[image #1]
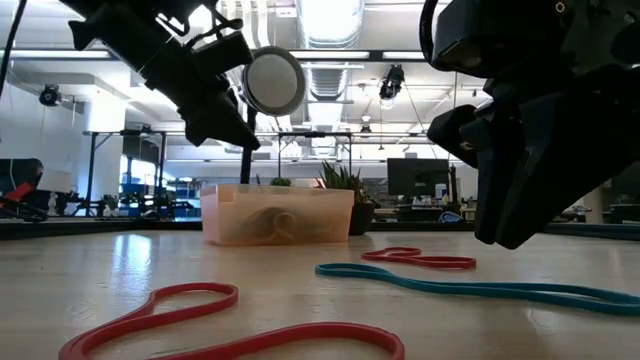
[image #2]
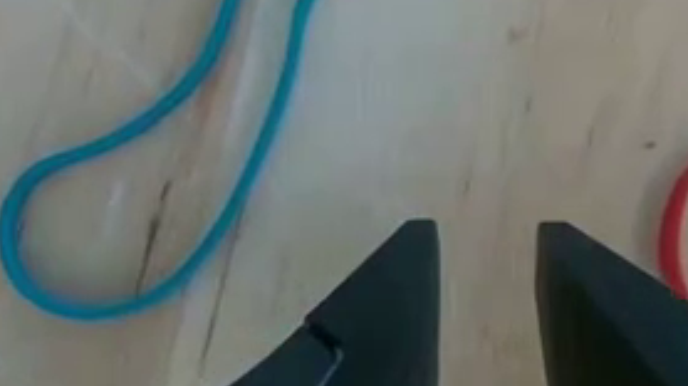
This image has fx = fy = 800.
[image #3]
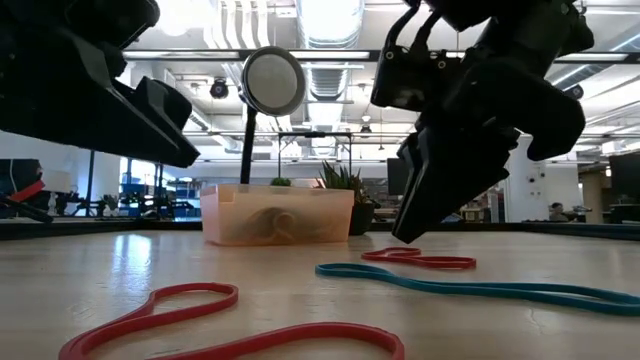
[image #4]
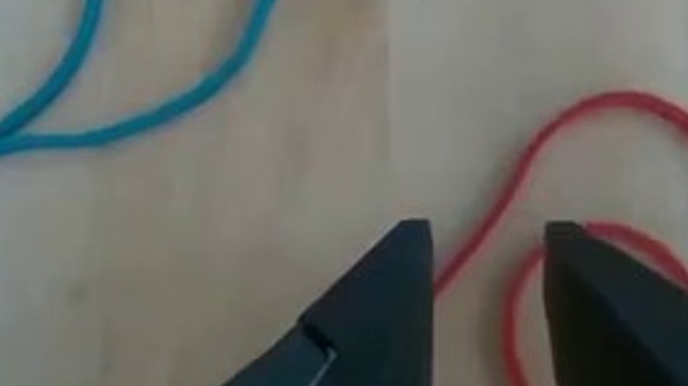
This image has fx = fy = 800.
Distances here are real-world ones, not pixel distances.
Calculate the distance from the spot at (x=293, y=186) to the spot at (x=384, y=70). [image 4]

2.4 cm

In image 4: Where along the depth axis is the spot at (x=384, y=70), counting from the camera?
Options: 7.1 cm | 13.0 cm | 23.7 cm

13.0 cm

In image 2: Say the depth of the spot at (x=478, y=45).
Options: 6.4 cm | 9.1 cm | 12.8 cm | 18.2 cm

12.8 cm

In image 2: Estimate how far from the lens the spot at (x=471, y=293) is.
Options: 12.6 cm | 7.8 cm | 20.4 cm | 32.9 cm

12.6 cm

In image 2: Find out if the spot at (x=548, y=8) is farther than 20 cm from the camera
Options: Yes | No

No

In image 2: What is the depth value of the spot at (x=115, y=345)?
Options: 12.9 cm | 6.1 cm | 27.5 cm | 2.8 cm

12.9 cm

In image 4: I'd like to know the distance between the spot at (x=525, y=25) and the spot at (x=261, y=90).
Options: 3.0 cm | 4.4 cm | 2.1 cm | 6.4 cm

4.4 cm

